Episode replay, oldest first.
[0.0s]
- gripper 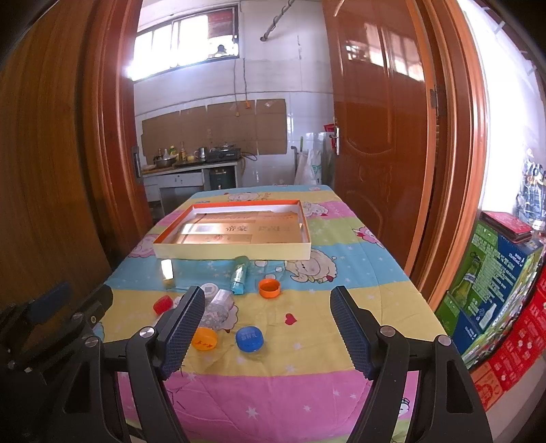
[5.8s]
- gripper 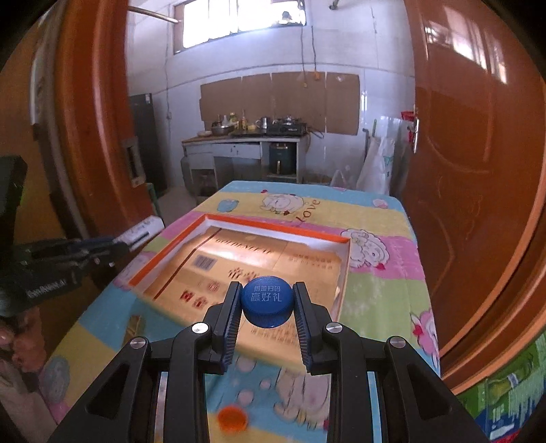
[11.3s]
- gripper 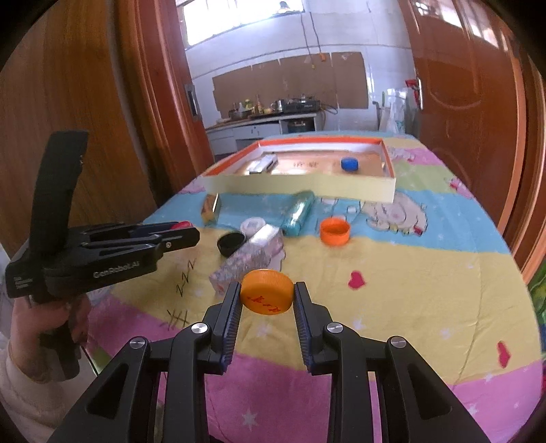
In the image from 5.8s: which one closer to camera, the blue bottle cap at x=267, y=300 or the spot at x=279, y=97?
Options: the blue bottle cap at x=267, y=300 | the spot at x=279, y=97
the blue bottle cap at x=267, y=300

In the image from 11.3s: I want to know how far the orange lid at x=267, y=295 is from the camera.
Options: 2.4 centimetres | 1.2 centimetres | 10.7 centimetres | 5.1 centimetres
10.7 centimetres

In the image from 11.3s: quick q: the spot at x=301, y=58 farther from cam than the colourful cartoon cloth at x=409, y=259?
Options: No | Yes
Yes

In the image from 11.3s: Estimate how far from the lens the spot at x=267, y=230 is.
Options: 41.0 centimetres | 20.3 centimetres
20.3 centimetres

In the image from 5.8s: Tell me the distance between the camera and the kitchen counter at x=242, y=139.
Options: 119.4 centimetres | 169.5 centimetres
169.5 centimetres

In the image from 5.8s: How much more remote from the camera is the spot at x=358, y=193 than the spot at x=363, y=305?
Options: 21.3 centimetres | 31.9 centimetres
31.9 centimetres

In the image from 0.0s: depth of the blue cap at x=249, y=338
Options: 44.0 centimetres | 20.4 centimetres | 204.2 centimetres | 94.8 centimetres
20.4 centimetres

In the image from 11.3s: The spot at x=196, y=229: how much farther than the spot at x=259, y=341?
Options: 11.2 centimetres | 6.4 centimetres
6.4 centimetres

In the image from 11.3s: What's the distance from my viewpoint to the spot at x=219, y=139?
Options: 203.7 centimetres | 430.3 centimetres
203.7 centimetres

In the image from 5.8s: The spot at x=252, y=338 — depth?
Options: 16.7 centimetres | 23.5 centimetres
23.5 centimetres

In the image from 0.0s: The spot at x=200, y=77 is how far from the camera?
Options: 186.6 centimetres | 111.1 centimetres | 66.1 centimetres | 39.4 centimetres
186.6 centimetres

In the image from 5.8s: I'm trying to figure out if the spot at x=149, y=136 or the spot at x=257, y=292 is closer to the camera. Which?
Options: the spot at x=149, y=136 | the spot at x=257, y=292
the spot at x=257, y=292

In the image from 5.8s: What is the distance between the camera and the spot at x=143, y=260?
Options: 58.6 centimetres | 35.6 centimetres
35.6 centimetres

